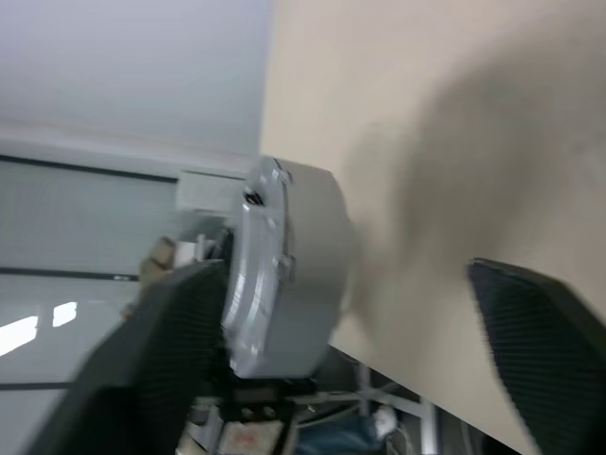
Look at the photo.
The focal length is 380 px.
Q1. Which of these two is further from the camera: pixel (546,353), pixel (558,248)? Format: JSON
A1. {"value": "pixel (558,248)"}

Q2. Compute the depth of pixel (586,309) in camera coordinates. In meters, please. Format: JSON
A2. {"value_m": 0.068}

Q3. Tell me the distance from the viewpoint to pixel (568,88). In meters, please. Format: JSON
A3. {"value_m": 0.135}

